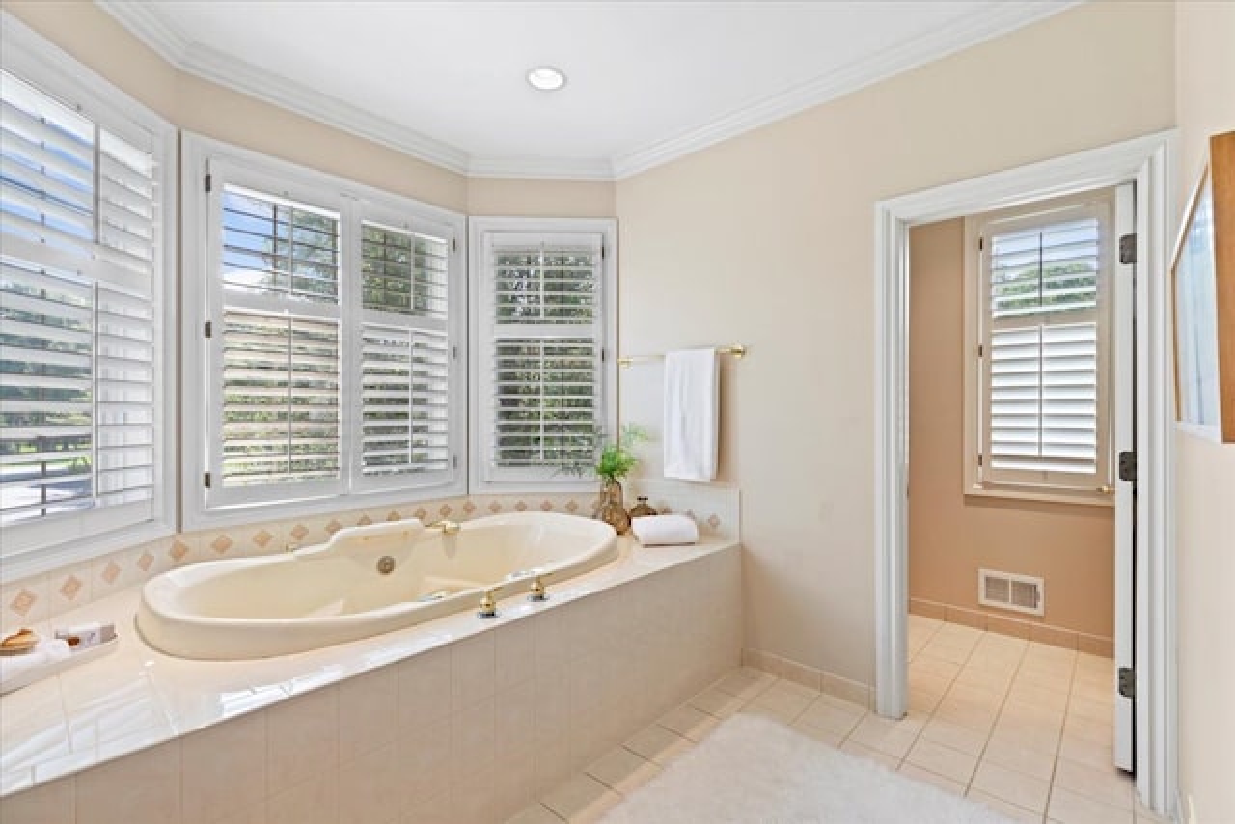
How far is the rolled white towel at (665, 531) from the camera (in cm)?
269.5
